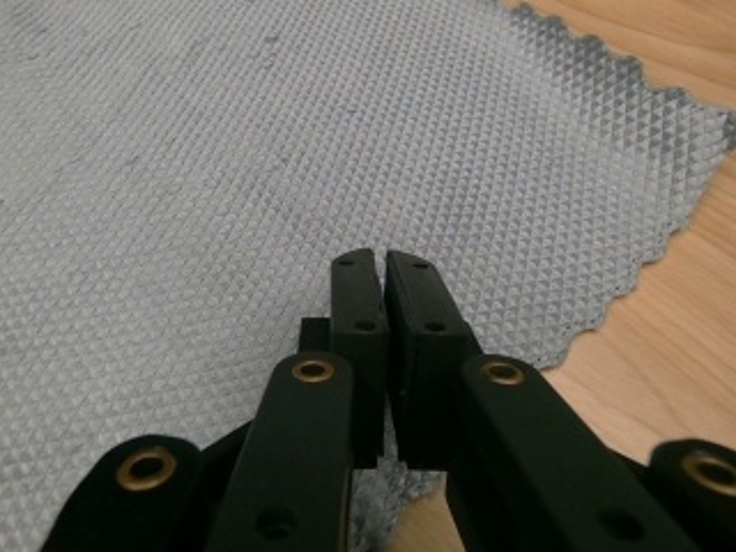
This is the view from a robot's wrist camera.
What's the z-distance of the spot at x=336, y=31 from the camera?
0.177 m.

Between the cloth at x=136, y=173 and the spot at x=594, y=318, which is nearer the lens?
The spot at x=594, y=318.

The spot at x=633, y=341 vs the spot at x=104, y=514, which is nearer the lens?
The spot at x=104, y=514.

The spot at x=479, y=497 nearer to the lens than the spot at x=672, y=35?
Yes.

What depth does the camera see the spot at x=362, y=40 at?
0.170 m.

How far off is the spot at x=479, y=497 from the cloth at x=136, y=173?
0.122 m.

